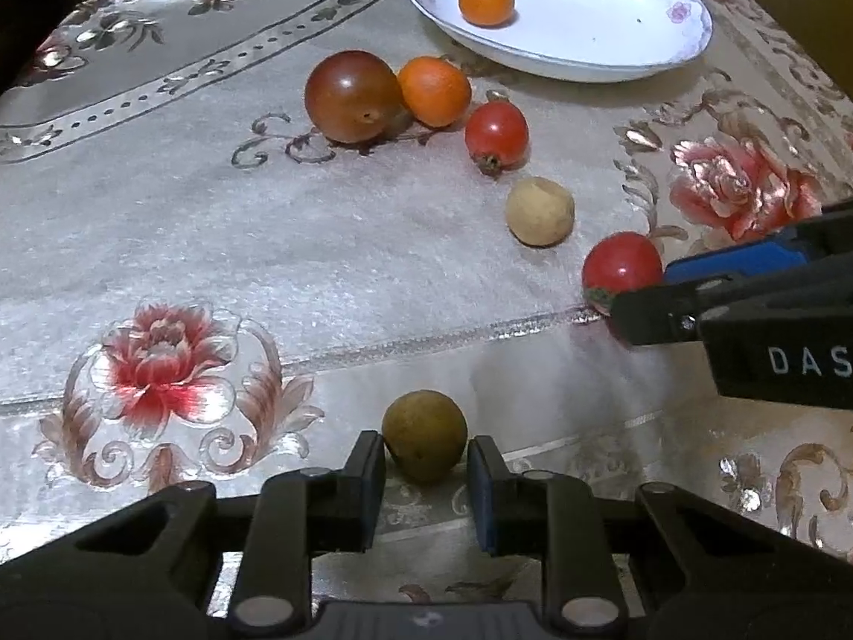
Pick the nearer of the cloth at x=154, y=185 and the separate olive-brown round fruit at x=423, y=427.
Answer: separate olive-brown round fruit
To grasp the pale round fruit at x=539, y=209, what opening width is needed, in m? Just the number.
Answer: 0.026
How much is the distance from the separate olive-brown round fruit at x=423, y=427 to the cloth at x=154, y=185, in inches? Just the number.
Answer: 6.7
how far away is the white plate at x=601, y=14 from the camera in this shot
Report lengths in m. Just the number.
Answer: 0.300
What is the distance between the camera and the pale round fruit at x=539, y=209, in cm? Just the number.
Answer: 20.0
